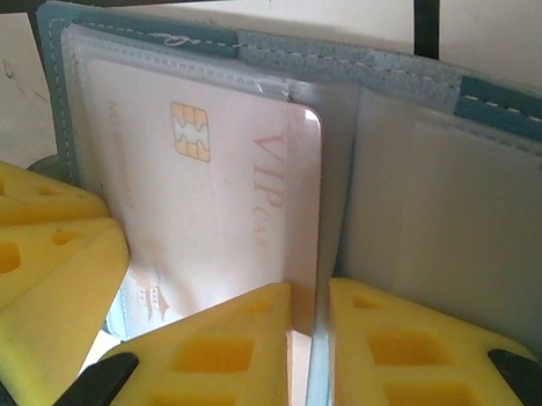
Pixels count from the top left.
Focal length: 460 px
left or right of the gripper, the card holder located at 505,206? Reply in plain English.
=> The side of the gripper that the card holder located at 505,206 is on is the right.
